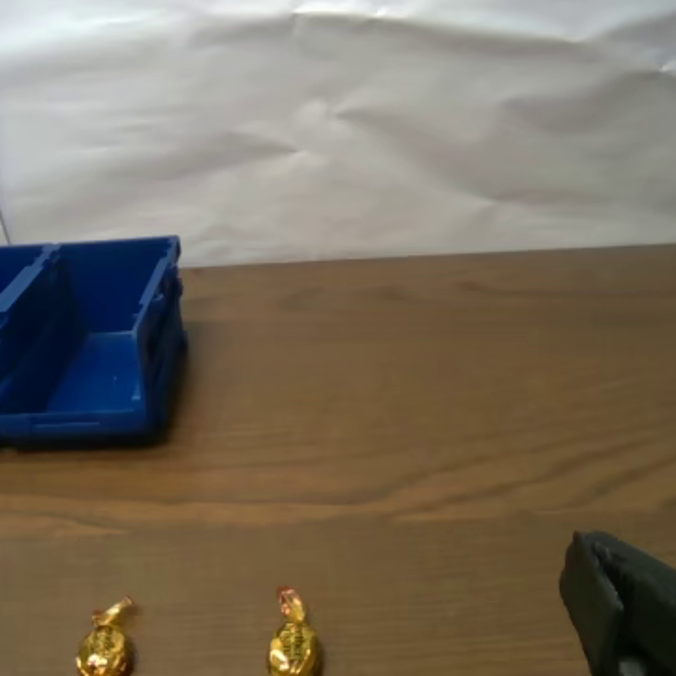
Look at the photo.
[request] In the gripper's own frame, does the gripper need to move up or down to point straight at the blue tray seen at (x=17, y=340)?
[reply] down
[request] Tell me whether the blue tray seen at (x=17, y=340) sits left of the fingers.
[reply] yes
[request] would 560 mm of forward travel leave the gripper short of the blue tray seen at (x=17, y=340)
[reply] no
